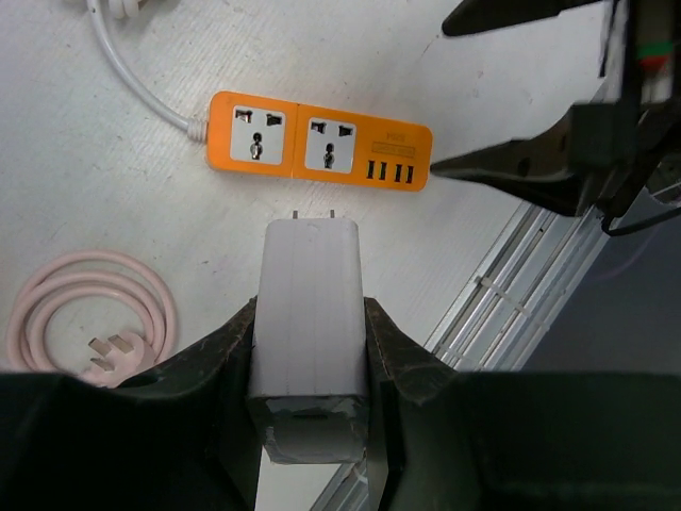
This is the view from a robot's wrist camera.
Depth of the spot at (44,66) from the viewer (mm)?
252mm

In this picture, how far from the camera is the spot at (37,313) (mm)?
275mm

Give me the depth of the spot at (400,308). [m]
0.363m

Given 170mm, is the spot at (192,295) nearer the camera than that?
Nope

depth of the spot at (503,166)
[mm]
182mm

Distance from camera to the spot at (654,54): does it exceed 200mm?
Nope

